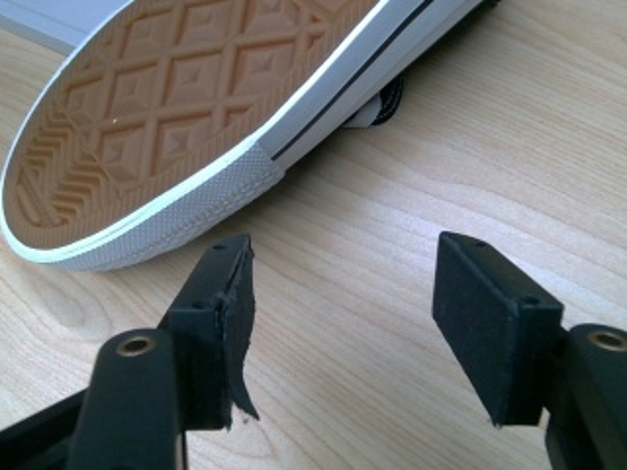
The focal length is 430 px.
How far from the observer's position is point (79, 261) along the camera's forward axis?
13.9 cm

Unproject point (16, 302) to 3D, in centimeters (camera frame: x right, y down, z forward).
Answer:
(-12.1, 2.7, 17.0)

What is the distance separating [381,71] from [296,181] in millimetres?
59

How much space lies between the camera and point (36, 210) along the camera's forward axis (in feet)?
0.482

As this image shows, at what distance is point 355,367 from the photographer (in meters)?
0.151

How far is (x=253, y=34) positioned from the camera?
0.137m

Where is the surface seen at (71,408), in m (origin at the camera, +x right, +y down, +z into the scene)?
(-0.038, 0.027, 0.066)

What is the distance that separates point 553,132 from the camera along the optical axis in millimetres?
184

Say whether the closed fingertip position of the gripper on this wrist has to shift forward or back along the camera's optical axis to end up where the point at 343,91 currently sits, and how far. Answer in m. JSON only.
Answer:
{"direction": "forward", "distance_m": 0.022}

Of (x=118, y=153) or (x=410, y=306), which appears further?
(x=410, y=306)

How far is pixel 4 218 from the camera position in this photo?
152mm

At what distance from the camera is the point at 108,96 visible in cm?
14.6

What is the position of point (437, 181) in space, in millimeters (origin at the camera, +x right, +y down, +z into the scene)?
(52, -23, 178)

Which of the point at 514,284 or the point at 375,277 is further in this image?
the point at 375,277

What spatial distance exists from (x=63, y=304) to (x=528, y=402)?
0.167 meters

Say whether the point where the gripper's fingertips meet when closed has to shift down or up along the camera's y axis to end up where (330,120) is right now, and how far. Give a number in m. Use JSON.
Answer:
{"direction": "up", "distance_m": 0.044}

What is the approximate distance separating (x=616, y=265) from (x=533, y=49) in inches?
4.27

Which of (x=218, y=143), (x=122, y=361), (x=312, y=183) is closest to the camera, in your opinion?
(x=122, y=361)

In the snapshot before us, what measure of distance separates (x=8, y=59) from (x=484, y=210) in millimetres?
255

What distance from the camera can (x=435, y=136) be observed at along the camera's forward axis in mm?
187

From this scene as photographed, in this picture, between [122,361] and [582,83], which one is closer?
[122,361]

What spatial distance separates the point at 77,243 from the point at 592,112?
212mm

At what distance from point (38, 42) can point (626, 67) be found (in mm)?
295

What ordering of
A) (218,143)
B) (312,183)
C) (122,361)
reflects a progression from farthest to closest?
(312,183), (218,143), (122,361)

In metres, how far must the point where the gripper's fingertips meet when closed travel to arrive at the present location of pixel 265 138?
0.043

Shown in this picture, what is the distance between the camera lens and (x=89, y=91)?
0.151 m

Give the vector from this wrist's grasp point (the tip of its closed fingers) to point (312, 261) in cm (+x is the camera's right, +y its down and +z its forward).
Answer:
(-0.8, 0.4, 5.6)
